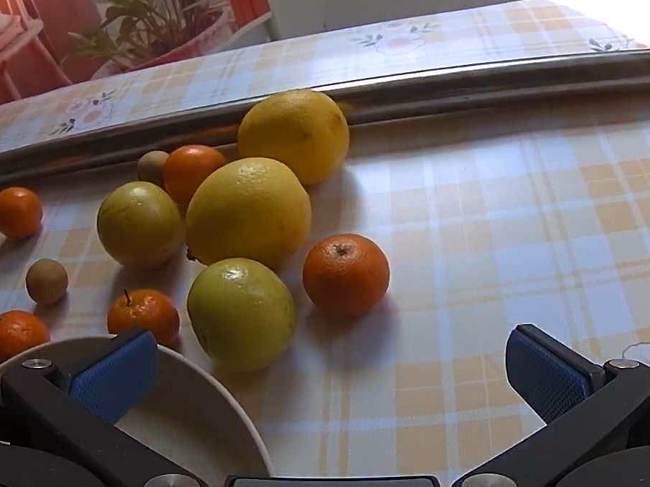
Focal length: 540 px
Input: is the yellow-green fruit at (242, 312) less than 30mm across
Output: No.
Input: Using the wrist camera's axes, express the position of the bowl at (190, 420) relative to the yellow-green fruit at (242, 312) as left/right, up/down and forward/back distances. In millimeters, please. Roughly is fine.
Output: Left: 24mm, down: 47mm and back: 1mm.
